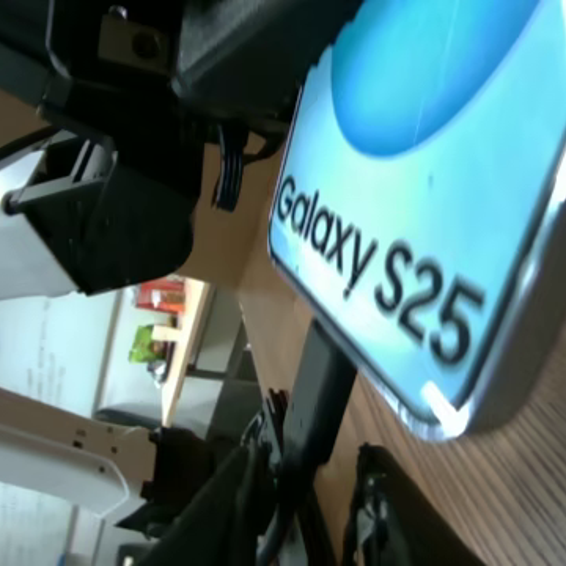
[request] how far should the hand go to the side and up or down to be in front of the phone near column 477, row 104
In centimeters, please. No need to be exact.
[reply] 2 centimeters right and 7 centimeters up
[request] Depth reading at the phone near column 477, row 104 in centimeters? No need to be exact.
[reply] 5 centimeters
